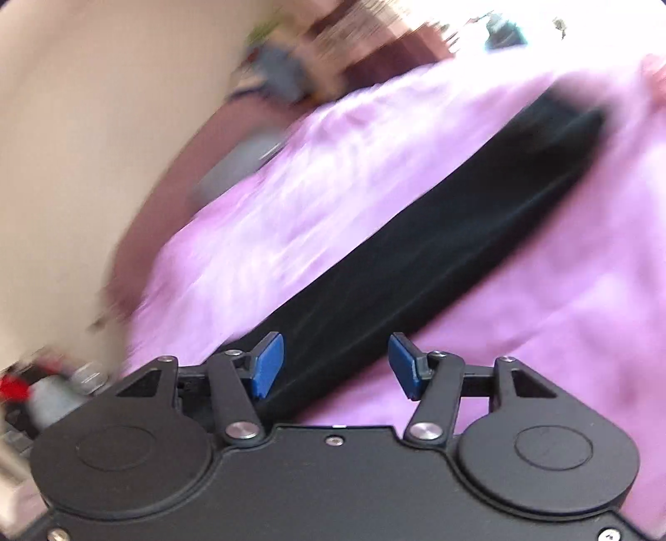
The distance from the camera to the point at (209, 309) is 0.67 m.
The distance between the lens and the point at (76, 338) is 2.00 m.
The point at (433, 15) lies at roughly 1.03 m from the camera.
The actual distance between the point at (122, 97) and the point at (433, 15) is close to 2.05 m.
